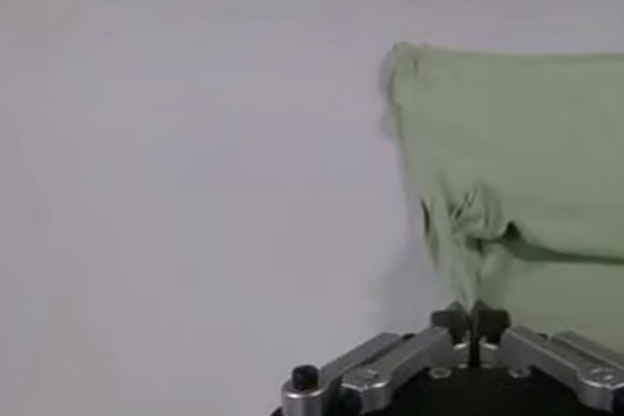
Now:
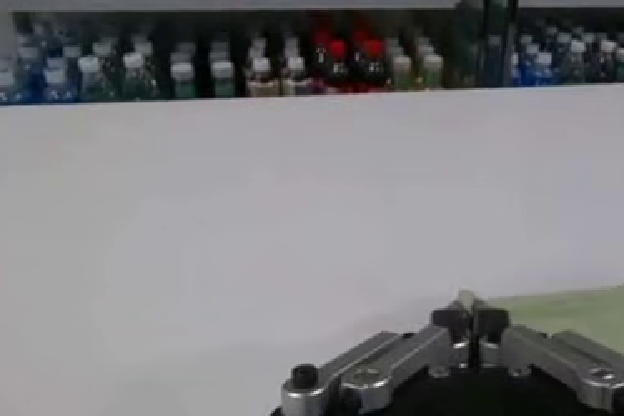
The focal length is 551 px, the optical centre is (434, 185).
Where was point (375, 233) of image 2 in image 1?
[380, 50]
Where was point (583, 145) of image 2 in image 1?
[541, 22]
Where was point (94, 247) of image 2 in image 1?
[227, 39]
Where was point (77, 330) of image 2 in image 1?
[219, 69]
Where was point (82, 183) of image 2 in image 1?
[221, 10]
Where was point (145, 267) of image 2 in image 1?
[252, 50]
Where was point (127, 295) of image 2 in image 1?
[243, 59]
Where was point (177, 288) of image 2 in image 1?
[267, 60]
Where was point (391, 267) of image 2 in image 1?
[384, 65]
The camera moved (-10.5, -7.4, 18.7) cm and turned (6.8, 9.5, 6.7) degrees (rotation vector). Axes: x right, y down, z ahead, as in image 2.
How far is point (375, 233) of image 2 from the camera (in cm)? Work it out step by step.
In image 1: (380, 50)
Lens distortion: small
Without the rotation = (380, 50) rotated by (-6.8, -9.5, -6.7) degrees = (276, 127)
Parallax in y = 127 - 233 = -106 px
Pixels from centre = 127 - 185 = -58 px
Depth = (focal length * move down - pixels from centre * move ahead) / parallax = (551 * (-7.4) - (-58) * 18.7) / (-106) = (-4077.4 - (-1084.6)) / (-106) = -2992.8 / (-106) = 28.2 cm
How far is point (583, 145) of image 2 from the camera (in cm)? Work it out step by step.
In image 1: (541, 22)
Lens distortion: small
Without the rotation = (541, 22) rotated by (-6.8, -9.5, -6.7) degrees = (432, 87)
Parallax in x = 432 - 583 = -151 px
Pixels from centre = 432 - 434 = -2 px
Depth = (focal length * move right - pixels from centre * move ahead) / parallax = (551 * (-10.5) - (-2) * 18.7) / (-151) = (-5785.5 - (-37.4)) / (-151) = -5748.1 / (-151) = 38.1 cm
